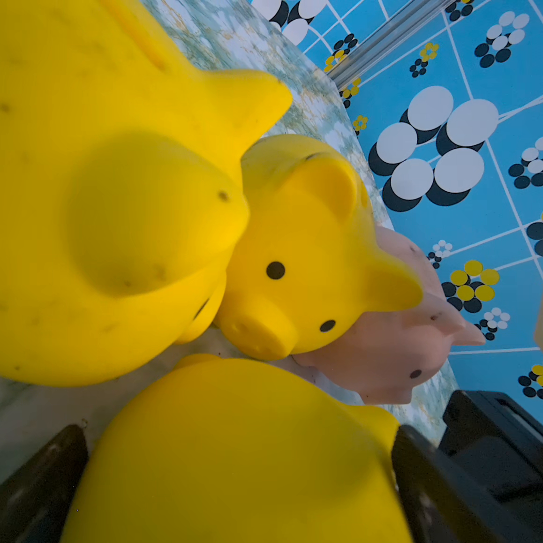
As viewed from the wrist camera, by how much is the yellow pig near 6,200 above or below the gripper's line?
[a] 2.9 inches down
[b] 2.9 inches up
b
fingers to the pink pig near 390,352 how far
[a] 10.0 inches
[b] 5.3 inches
b
From the jaws, how far left or right is the yellow pig near 6,200?
[a] 1.5 inches left
[b] 1.5 inches right
a
Please report the distance between the lens and the yellow pig near 6,200.
[a] 9.4 inches
[b] 1.0 inches
[c] 2.1 inches
[d] 4.5 inches
c
